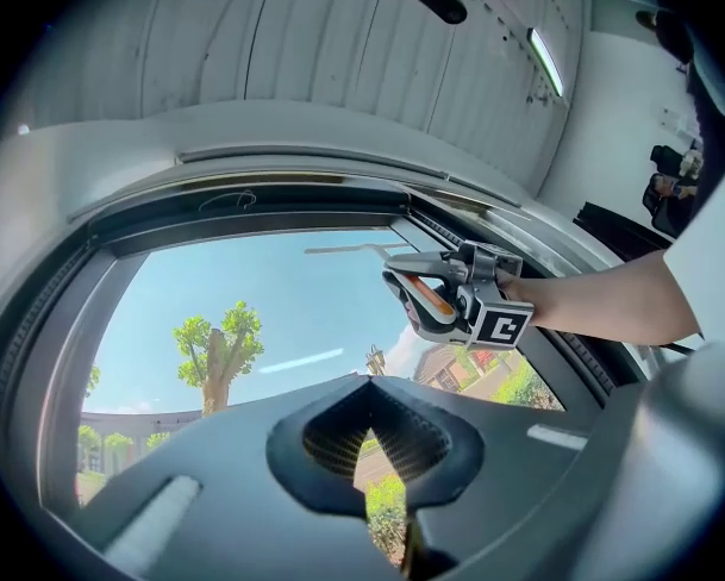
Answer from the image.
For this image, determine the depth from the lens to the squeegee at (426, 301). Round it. 20 cm
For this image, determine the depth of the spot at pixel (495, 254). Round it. 19 cm
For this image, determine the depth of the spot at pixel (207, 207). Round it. 25 cm
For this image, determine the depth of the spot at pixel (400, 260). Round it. 23 cm
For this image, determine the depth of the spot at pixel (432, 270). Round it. 21 cm
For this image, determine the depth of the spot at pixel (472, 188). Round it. 138 cm
